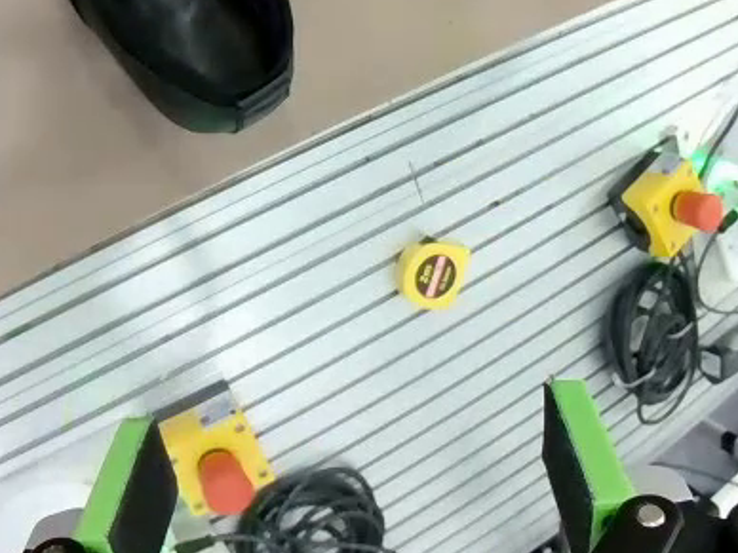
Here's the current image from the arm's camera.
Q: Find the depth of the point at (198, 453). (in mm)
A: About 529 mm
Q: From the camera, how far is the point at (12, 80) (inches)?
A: About 13.0 in
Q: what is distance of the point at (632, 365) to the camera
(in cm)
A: About 70.9 cm
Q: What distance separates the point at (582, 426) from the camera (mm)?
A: About 123 mm
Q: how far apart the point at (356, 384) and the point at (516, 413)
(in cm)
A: About 19.0 cm
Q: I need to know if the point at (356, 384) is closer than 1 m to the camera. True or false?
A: True
